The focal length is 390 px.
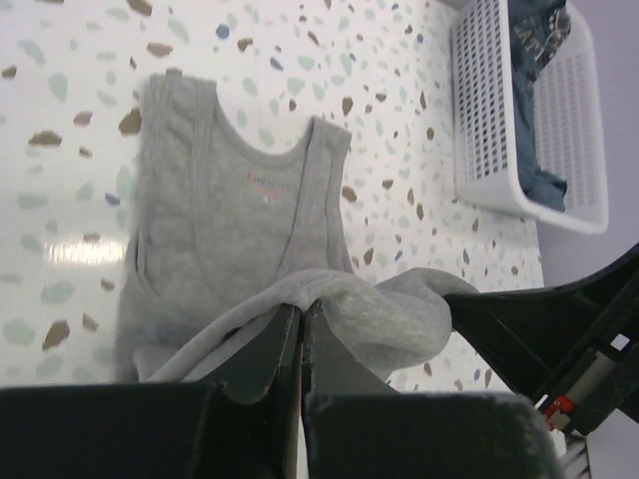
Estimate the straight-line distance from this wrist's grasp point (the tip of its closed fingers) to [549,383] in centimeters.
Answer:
14.1

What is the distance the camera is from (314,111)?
406 millimetres

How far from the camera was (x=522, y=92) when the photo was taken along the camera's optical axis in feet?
1.952

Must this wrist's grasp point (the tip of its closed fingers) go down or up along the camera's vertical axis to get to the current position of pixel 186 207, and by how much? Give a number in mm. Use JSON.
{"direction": "up", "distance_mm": 53}

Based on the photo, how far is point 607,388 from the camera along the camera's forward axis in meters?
0.174

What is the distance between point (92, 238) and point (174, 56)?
0.167 m

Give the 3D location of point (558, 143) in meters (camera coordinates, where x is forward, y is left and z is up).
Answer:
(0.616, -0.372, 0.159)

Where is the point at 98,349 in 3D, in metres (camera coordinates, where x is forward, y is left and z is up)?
(0.270, 0.159, -0.075)

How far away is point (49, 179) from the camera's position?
26.5cm

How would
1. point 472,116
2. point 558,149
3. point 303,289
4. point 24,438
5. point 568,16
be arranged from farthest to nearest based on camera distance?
point 558,149 > point 568,16 > point 472,116 > point 303,289 > point 24,438

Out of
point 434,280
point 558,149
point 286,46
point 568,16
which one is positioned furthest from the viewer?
point 558,149

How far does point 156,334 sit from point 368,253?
0.229 m

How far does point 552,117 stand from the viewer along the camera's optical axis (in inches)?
24.65

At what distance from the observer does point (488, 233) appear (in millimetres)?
569

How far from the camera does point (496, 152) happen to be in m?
0.457

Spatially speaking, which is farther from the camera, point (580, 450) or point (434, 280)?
point (580, 450)

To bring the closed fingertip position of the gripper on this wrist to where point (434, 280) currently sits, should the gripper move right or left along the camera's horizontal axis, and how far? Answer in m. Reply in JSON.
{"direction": "right", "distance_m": 0.079}

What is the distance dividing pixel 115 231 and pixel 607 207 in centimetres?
63.6

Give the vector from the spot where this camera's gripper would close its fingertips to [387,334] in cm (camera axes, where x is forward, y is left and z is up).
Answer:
(3.6, -3.7, -1.9)

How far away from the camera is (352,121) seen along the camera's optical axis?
1.433 ft

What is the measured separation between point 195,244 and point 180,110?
0.373 ft

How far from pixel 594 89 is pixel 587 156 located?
105 millimetres

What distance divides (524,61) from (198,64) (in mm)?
492

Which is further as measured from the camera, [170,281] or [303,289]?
[170,281]

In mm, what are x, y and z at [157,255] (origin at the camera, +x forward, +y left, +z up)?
(300, 130, -10)

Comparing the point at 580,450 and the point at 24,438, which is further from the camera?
the point at 580,450

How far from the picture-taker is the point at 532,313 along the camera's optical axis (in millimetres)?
216
